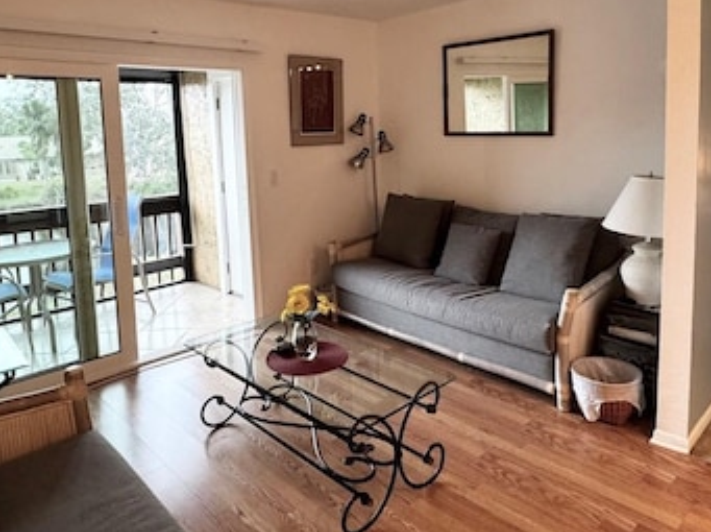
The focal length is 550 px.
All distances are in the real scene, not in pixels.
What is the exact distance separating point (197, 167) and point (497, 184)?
2.99 metres

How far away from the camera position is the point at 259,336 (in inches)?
122

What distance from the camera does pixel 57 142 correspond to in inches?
122

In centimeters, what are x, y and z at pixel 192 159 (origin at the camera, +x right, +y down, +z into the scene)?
(-164, -110, 537)

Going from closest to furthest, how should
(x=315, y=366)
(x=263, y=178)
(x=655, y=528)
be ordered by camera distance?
(x=655, y=528)
(x=315, y=366)
(x=263, y=178)

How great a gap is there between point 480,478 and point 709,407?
1247 millimetres

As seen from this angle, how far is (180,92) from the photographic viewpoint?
17.4ft

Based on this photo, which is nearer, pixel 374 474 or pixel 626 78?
pixel 374 474

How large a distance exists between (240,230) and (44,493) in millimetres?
2619

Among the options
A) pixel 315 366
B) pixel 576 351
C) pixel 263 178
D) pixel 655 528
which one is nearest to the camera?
pixel 655 528

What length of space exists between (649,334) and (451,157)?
1936mm

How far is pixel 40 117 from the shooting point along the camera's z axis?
9.82 ft

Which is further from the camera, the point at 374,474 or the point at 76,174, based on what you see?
the point at 76,174

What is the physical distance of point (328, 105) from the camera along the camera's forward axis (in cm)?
427

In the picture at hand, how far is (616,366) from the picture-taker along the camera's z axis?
114 inches

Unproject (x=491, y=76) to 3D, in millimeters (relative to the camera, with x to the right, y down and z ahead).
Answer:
(976, -1386, 3785)

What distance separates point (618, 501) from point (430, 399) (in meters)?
0.95

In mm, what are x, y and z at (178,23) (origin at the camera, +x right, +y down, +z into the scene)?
(-1152, -1578, 3329)

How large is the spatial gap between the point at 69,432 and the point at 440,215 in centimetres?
279

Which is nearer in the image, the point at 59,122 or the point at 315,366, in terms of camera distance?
the point at 315,366

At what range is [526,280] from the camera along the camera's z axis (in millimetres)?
3319

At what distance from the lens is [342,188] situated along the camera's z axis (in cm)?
456

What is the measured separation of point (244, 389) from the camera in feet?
10.4
